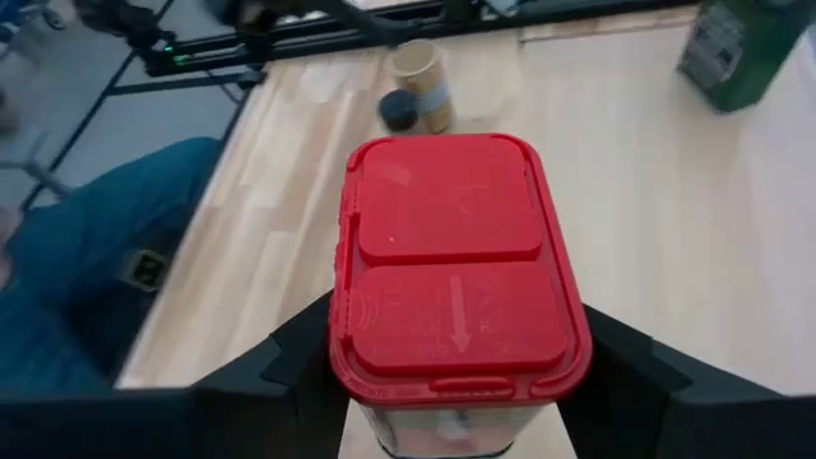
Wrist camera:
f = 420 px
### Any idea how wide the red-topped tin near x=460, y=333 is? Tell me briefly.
Roughly 4.6 cm.

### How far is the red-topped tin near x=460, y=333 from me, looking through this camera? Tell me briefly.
Roughly 7.3 cm.

